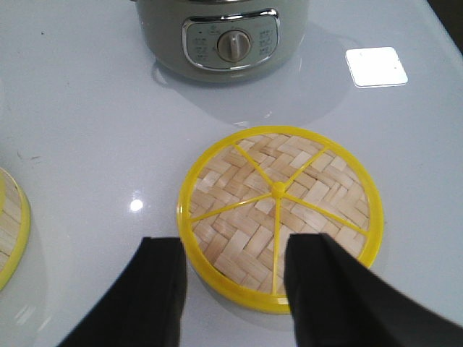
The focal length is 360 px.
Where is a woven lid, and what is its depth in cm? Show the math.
Position in the image: (268, 183)
Opposite edges: (191, 263), (360, 165)
Apparent span = sqrt((360 - 191)^2 + (263 - 165)^2) = 195 px
Physical span: about 22.0 cm
Depth = focal length * physical span / apparent span = 360 * 22.0 / 195 = 40.6 cm
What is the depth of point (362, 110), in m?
0.490
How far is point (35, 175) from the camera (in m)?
0.447
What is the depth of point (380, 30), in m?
0.585
